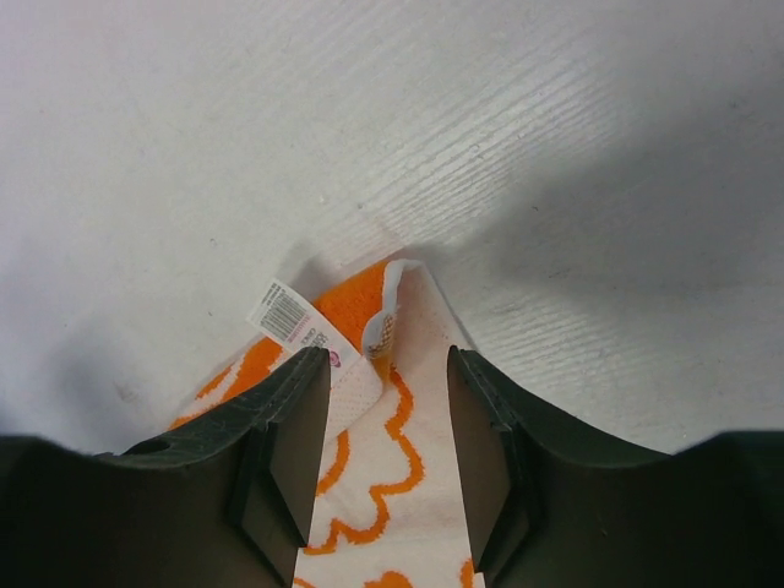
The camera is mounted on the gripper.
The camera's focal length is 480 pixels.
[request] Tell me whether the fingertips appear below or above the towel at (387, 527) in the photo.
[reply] Above
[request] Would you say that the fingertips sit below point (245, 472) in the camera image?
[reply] No
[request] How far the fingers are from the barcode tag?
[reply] 6.6 cm
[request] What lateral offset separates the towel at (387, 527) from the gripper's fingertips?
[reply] Right by 0.2 cm
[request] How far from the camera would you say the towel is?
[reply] 24.4 cm
